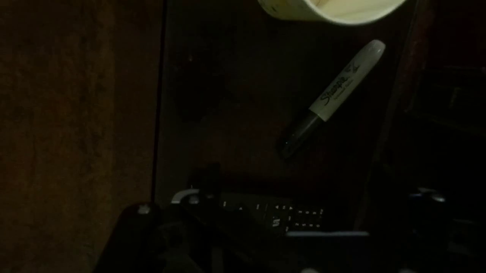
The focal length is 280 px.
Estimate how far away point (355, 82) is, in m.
0.25
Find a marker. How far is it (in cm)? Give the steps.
Pixel: (336, 93)
Endpoints: (281, 156), (381, 41)
Span in pixels = √((381 - 281)² + (156 - 41)²) = 152 px
Physical span ≈ 13.4 cm
Depth = focal length · physical span / span in pixels = 280 · 13.4 / 152 = 24.7 cm
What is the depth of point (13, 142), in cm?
25.2
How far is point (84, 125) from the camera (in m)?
0.25
